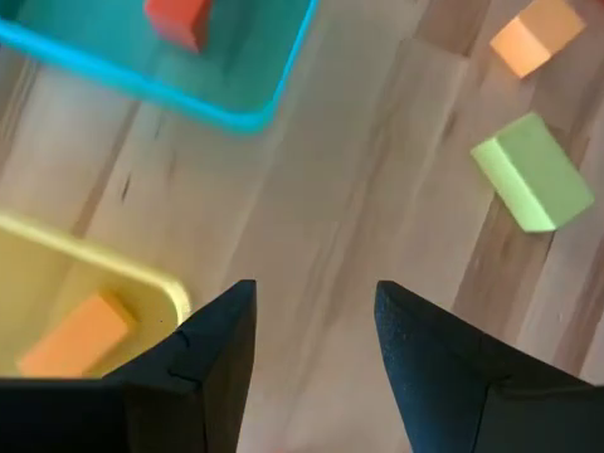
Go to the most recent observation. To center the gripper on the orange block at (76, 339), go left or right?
left
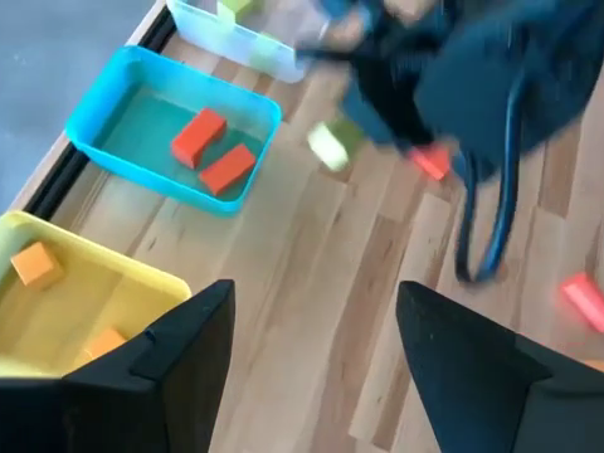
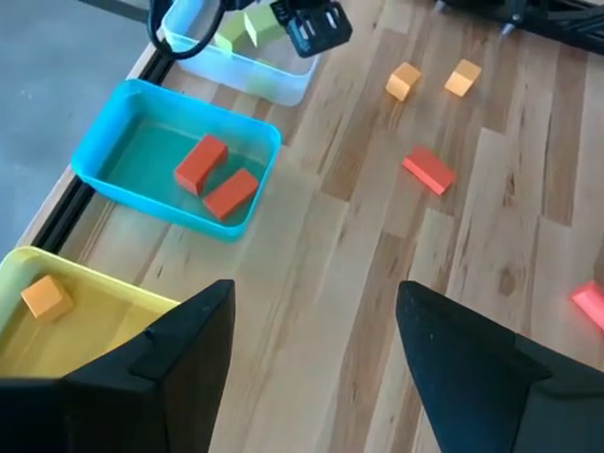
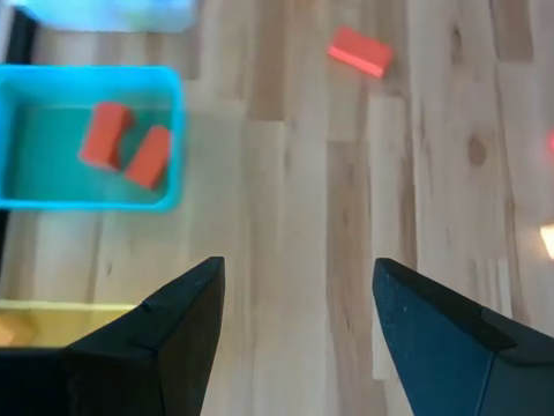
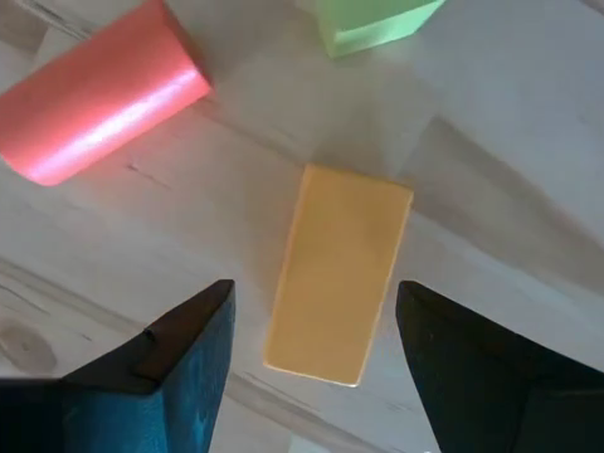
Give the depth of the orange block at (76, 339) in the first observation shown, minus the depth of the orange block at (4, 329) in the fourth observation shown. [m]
-0.10 metres
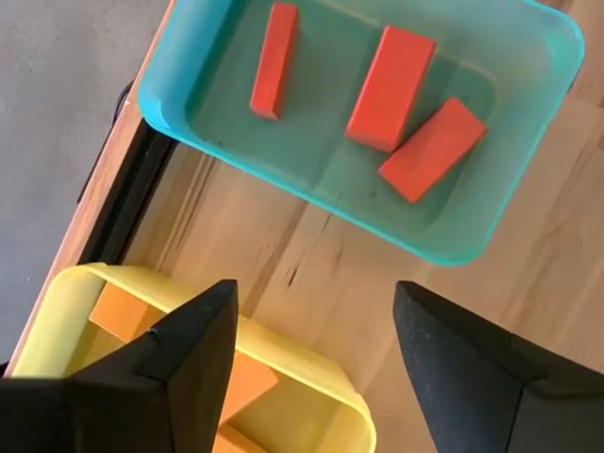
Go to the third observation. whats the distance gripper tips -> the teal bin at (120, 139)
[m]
0.43 metres
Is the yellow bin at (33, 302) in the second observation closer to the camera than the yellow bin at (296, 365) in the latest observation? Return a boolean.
false
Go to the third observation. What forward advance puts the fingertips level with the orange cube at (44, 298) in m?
0.24 metres
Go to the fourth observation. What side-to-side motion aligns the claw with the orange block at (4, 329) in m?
left: 0.24 metres
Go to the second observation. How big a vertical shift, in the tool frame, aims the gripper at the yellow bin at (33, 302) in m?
down: 0.14 metres
